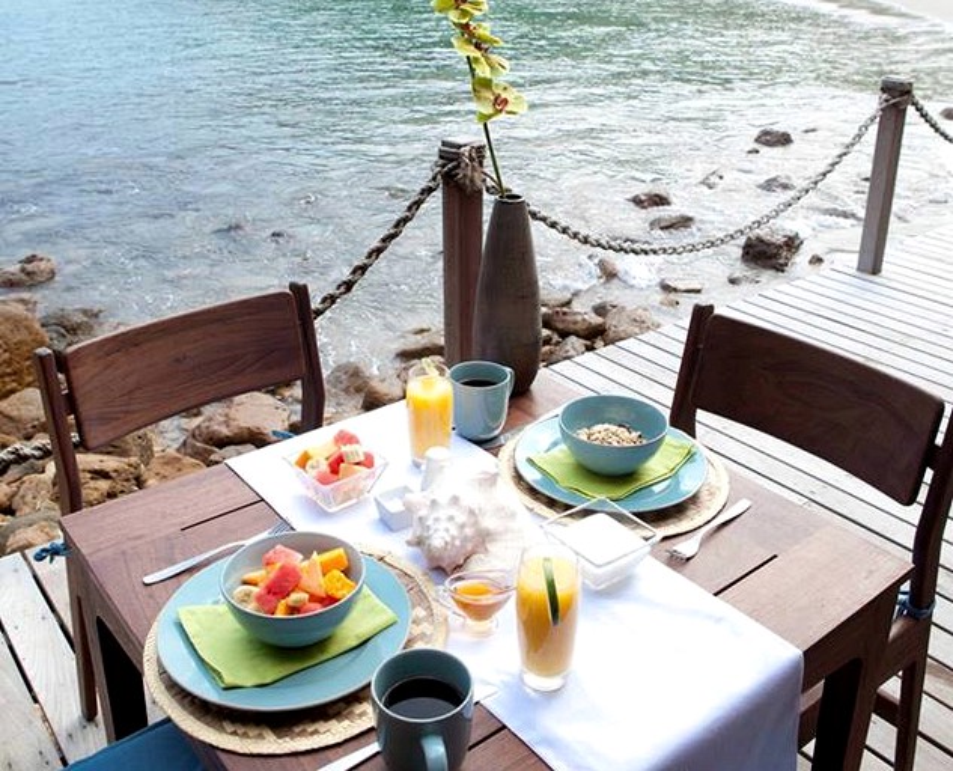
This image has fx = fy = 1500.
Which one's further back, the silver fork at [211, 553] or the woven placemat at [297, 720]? the silver fork
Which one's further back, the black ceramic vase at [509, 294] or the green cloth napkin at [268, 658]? the black ceramic vase
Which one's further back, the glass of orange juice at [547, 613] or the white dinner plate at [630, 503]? the white dinner plate
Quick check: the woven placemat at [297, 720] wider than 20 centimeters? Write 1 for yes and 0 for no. 1
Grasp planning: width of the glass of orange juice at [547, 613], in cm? approximately 7 centimeters
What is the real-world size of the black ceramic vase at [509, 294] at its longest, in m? approximately 0.30 meters
